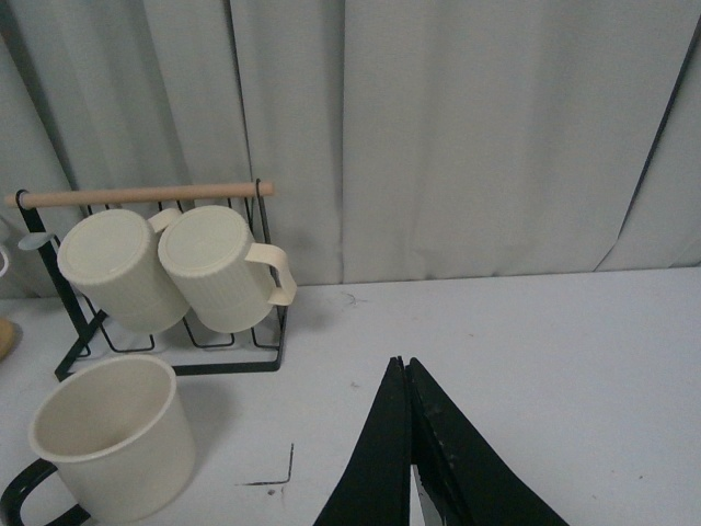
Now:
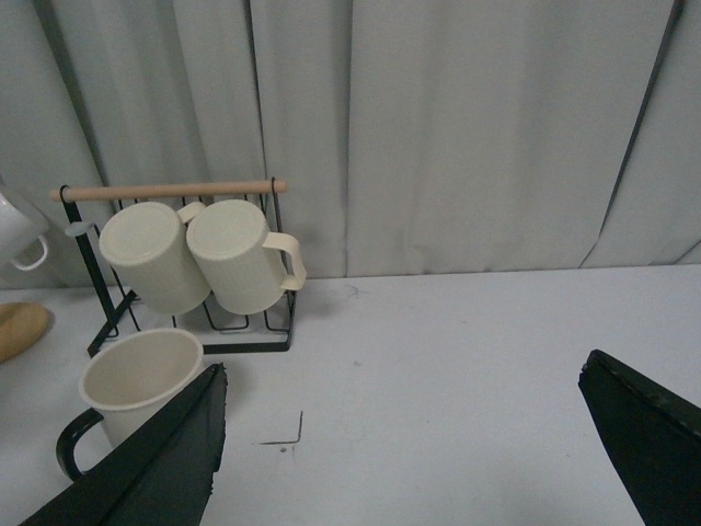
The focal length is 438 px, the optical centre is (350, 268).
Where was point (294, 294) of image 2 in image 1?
[284, 307]
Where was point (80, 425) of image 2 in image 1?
[31, 477]
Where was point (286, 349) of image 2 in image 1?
[276, 368]
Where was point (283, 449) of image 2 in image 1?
[270, 492]
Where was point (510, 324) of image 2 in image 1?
[523, 337]
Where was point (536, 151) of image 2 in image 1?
[551, 146]
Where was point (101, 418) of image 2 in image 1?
[55, 468]
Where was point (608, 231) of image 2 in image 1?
[627, 233]
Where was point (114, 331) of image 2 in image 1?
[85, 350]
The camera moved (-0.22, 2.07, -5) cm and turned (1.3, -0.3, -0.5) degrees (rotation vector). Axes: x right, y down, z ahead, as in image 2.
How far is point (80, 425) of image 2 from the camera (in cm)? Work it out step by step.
Same point in image 1: (31, 477)
Lens distortion: small
Without the rotation = (31, 477) rotated by (-1.3, 0.3, 0.5) degrees = (29, 486)
Parallax in y = 486 − 425 = 61 px
Pixels from centre = 486 − 268 = 218 px
Depth = (focal length × move down − pixels from centre × move ahead) / parallax = (438 × 2.07 − 218 × (-5)) / 61 = (906.66 − (-1090)) / 61 = 1996.66 / 61 = 32.7 cm
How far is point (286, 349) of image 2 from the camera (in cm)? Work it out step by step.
Same point in image 1: (276, 368)
Lens distortion: small
Without the rotation = (276, 368) rotated by (-1.3, 0.3, 0.5) degrees = (277, 378)
Parallax in y = 378 − 349 = 29 px
Pixels from centre = 378 − 268 = 110 px
Depth = (focal length × move down − pixels from centre × move ahead) / parallax = (438 × 2.07 − 110 × (-5)) / 29 = (906.66 − (-550)) / 29 = 1456.66 / 29 = 50.2 cm
